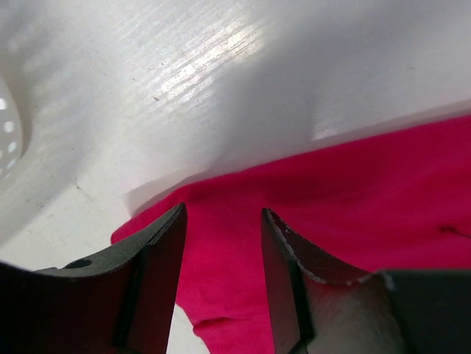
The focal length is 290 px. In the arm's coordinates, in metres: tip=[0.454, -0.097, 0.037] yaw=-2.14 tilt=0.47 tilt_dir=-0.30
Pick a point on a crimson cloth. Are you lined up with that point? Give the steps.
Crimson cloth: pixel (383, 200)
Going straight down, the gripper lands at: (228, 198)
Gap right in the picture ≈ 0.084 m
Gap up in the picture ≈ 0.006 m
Picture right, in the arm's axes = (cos(yaw), sin(yaw)) = (cos(-2.14), sin(-2.14)) = (-0.539, -0.842)
Picture up, in the arm's axes = (-sin(yaw), cos(yaw)) = (0.842, -0.539)
Move = gap right × picture right + gap up × picture up = 0.084 × (-0.539, -0.842) + 0.006 × (0.842, -0.539) = (-0.040, -0.074) m
Goal = tip + move = (0.454, -0.097) + (-0.040, -0.074) = (0.414, -0.171) m
Distance to move = √((-0.040)² + (-0.074)²) = 0.084 m
Lined up (within 0.02 m)? 0.084 ≥ 0.02, so no
